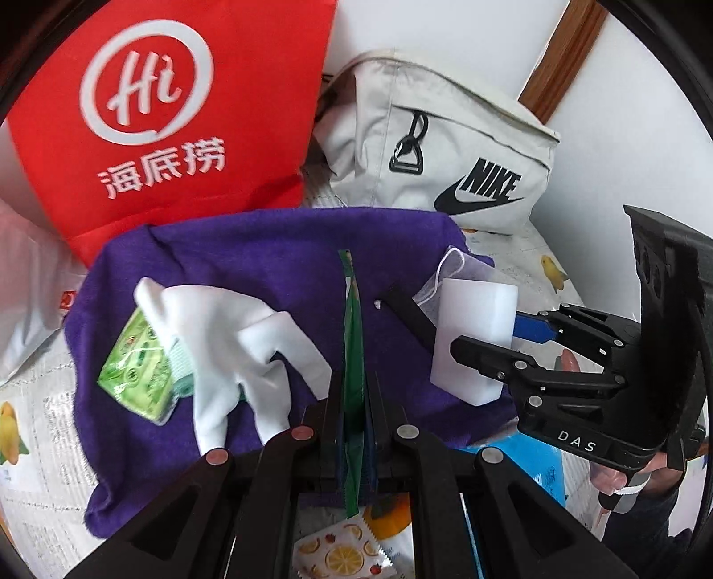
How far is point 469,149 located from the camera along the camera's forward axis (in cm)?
22.1

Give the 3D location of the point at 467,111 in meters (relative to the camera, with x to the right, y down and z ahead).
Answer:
(0.113, -0.195, 0.199)

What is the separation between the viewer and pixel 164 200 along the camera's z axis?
0.159m

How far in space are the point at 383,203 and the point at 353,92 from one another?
4.62 inches

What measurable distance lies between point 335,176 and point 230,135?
5.79 inches

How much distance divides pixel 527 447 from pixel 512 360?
2.99 inches

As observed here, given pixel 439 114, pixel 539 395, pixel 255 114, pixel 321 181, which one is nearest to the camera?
pixel 539 395

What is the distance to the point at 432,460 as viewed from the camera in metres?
0.061

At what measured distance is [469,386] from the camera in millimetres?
165

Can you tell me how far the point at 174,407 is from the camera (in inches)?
5.87

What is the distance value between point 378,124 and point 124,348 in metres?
0.273

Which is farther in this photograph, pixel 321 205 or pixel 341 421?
pixel 321 205

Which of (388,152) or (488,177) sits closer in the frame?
(388,152)

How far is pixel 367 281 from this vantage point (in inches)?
9.26

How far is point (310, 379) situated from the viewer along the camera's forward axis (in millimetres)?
172

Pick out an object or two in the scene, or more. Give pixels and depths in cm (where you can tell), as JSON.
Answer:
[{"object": "light green tissue pack", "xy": [137, 369], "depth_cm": 13.1}, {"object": "flat green snack packet", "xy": [351, 338]}, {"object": "white glove", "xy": [232, 338], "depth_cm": 14.1}, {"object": "purple cloth", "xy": [267, 267], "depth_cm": 21.7}, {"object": "red Hi paper bag", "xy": [156, 111]}]

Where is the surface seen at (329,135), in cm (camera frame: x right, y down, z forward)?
(-2.2, -16.3, 22.0)

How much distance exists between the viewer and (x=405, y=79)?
17.8 centimetres
